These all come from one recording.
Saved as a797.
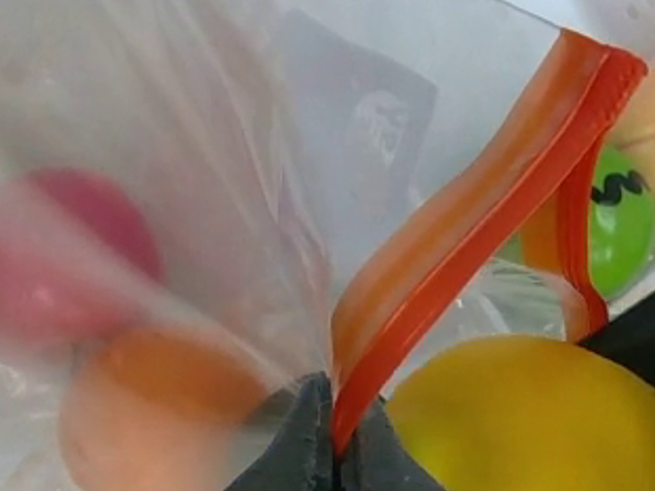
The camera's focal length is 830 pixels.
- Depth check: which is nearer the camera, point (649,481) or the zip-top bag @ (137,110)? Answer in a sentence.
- Of point (649,481) and the zip-top bag @ (137,110), the lower depth value goes to point (649,481).
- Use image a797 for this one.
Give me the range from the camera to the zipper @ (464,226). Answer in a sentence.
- Relative to the camera, the zipper @ (464,226) sits at a depth of 12.1 cm.
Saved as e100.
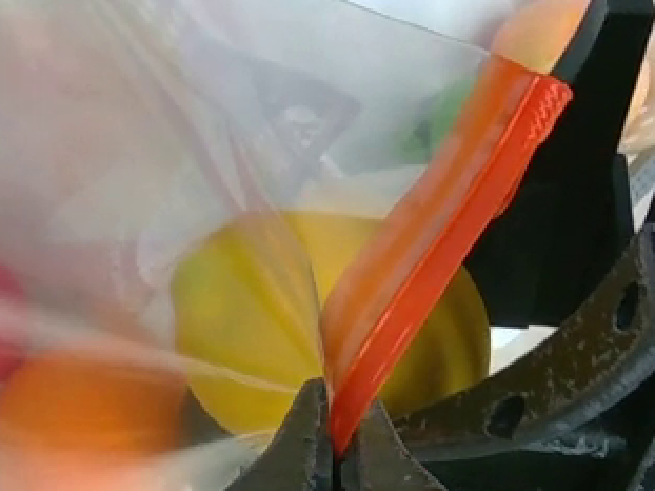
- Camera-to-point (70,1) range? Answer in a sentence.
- Along the camera's viewing axis, point (70,1) is 38.8 cm out.
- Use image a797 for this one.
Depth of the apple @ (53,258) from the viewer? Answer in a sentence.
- The camera's distance to the apple @ (53,258) comes out to 36.3 cm.
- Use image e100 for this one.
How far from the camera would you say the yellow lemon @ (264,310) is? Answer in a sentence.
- The yellow lemon @ (264,310) appears at a camera distance of 17.3 cm.
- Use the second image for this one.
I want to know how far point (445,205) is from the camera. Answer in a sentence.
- Point (445,205) sits 12.7 cm from the camera.
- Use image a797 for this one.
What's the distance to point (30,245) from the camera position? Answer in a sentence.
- Along the camera's viewing axis, point (30,245) is 36.2 cm out.
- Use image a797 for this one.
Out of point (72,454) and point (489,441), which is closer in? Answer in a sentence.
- In the comparison between point (72,454) and point (489,441), the closer to the camera is point (489,441).
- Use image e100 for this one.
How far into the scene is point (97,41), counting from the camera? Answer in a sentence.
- The camera's distance to point (97,41) comes out to 39.2 cm.
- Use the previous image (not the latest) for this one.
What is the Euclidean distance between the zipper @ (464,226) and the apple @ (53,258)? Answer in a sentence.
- The straight-line distance between the zipper @ (464,226) and the apple @ (53,258) is 28.0 cm.
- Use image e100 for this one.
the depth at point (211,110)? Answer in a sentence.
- Point (211,110) sits 40.8 cm from the camera.
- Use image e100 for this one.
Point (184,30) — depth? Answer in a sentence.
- In camera coordinates, point (184,30) has a depth of 40.9 cm.
